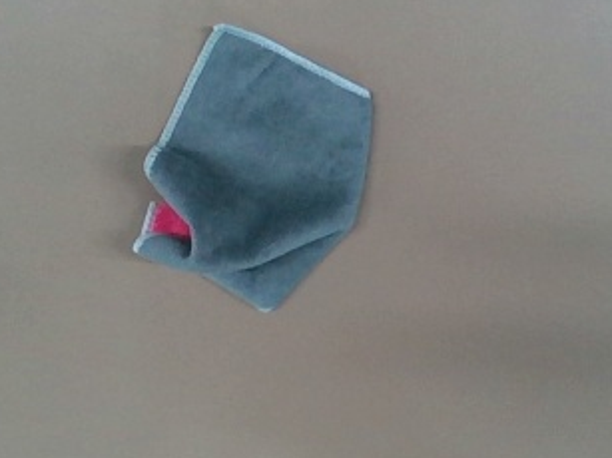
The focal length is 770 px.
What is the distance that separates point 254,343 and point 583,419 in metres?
0.278

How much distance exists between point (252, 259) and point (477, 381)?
0.216 meters

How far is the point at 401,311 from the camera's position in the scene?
60.6 cm

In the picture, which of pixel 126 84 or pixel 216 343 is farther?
pixel 216 343

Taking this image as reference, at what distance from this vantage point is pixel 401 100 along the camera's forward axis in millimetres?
564

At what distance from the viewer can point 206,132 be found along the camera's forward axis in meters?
0.565

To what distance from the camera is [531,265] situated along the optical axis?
0.597m

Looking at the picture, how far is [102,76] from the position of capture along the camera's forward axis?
0.557 meters

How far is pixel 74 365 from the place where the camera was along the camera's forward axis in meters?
0.615

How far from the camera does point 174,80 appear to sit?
0.558 meters

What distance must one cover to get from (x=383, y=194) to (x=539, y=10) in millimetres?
173

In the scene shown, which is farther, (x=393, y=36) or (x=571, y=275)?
(x=571, y=275)

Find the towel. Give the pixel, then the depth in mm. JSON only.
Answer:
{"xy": [270, 168], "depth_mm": 571}

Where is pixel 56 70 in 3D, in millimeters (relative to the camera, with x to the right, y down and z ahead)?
(-179, -114, 555)

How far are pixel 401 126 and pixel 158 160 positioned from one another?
179 mm

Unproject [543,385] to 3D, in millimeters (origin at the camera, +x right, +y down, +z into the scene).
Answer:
(192, 127, 624)

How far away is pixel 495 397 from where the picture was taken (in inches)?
24.66
